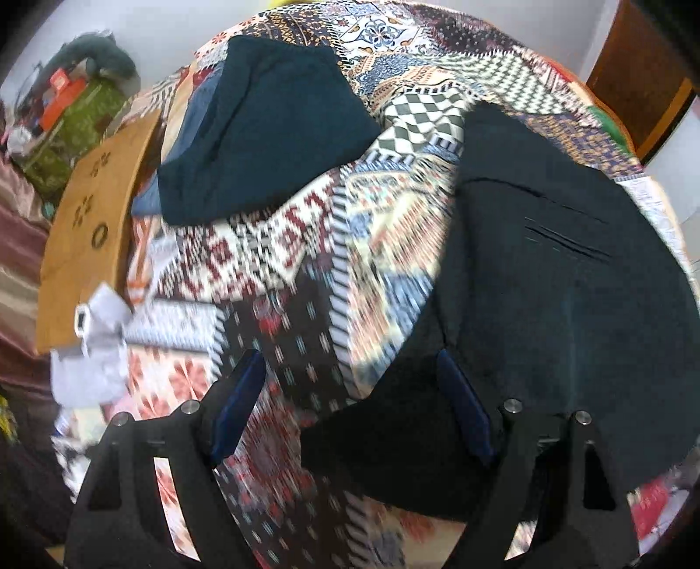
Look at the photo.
Say the depth of the point at (507, 367).
(1) 55 mm (2) 103 mm
Answer: 2
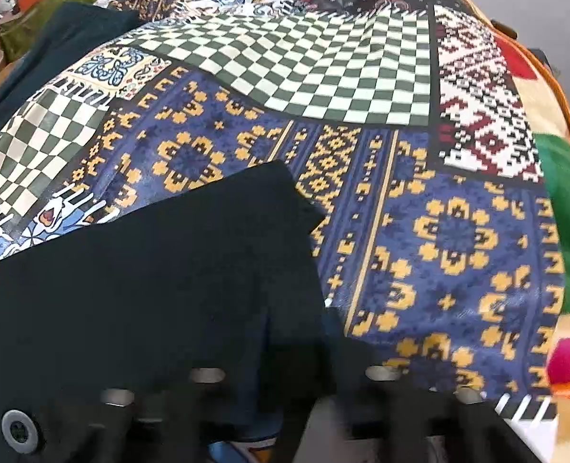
Say the depth of the point at (324, 316).
(1) 446 mm (2) 179 mm (3) 282 mm (4) 113 mm
Answer: 4
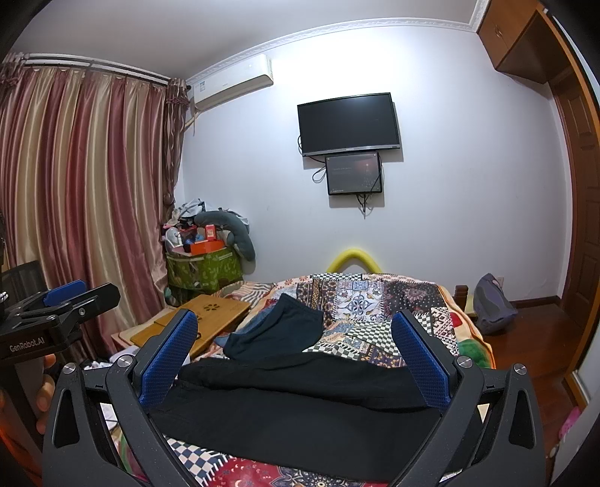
Say the depth of the point at (206, 402).
(1) 1672 mm (2) 772 mm (3) 357 mm
Answer: 3
